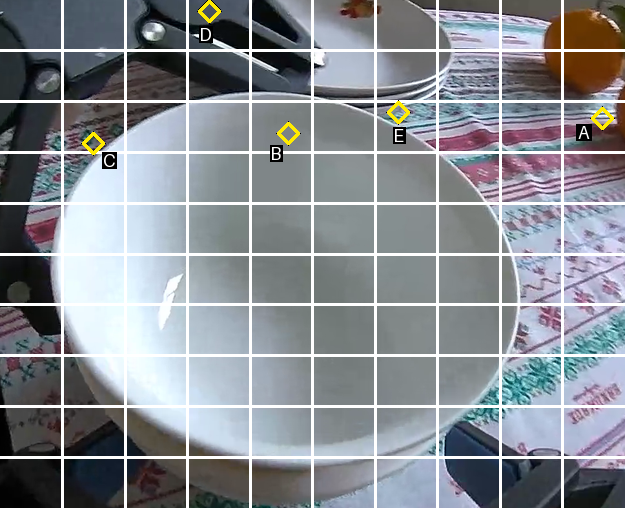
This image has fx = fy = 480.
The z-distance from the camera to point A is 37 centimetres.
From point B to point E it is 19 centimetres.
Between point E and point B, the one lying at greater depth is point E.
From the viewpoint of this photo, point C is 25 centimetres away.
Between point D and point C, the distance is 14 centimetres.
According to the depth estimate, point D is 15 centimetres from the camera.
